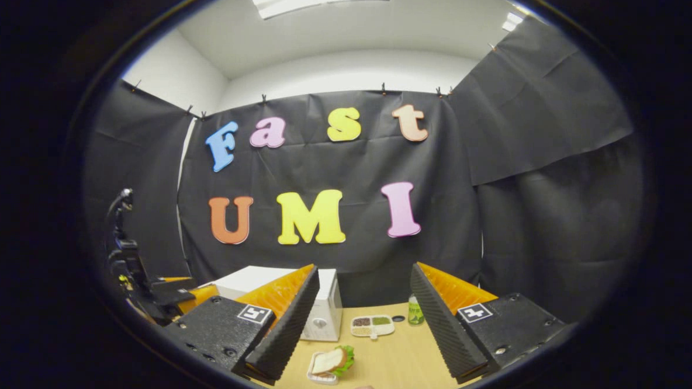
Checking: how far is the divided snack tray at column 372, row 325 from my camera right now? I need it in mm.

552 millimeters

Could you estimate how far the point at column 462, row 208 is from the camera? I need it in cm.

85.9 centimeters

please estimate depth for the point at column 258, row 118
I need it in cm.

107.9 centimeters

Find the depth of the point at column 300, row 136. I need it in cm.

105.7 centimeters

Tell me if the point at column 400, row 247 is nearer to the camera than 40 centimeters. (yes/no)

No

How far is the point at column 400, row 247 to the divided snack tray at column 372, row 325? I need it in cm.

46.7 centimeters

